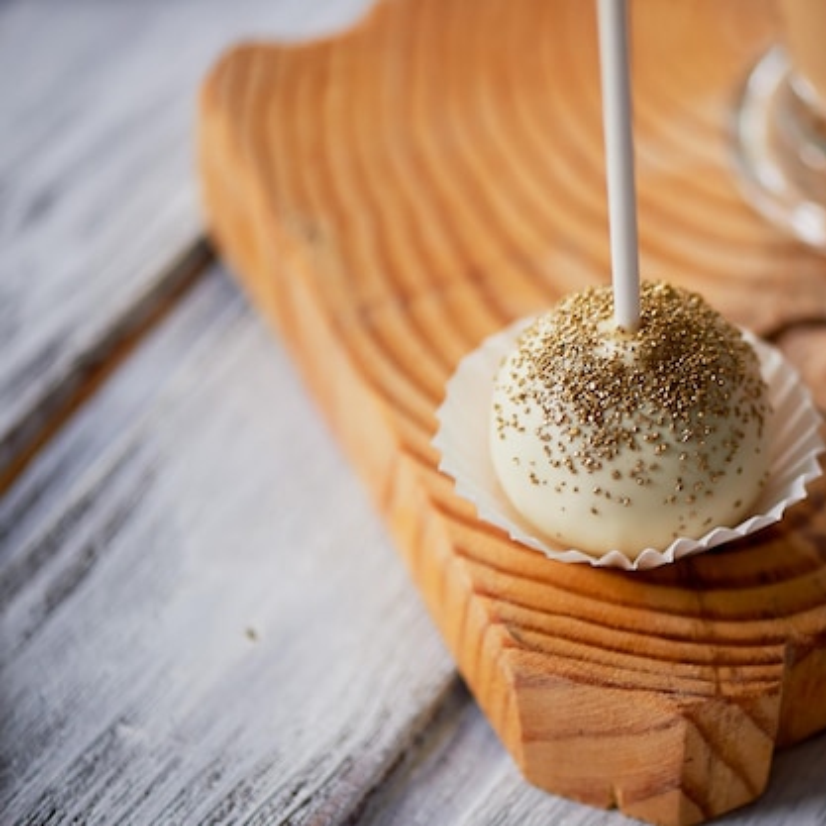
Next: the spot at pixel (583, 537) or the spot at pixel (325, 430), which is closer to the camera? That would be the spot at pixel (583, 537).
Please tell me the depth of the white chocolate cake pop at (630, 422) as seen from the camera. Use cm. Maybe 37.5 centimetres.
I'm wondering how far the white paper wrapper at (500, 514) is from the white chocolate cake pop at (630, 422). Use cm. About 2.7 centimetres, straight-line.
what depth is the white paper wrapper at (500, 514) at
Use cm. Around 38.8 centimetres.
what depth is the spot at pixel (543, 531) at
Use cm. I'd estimate 39.0 centimetres.
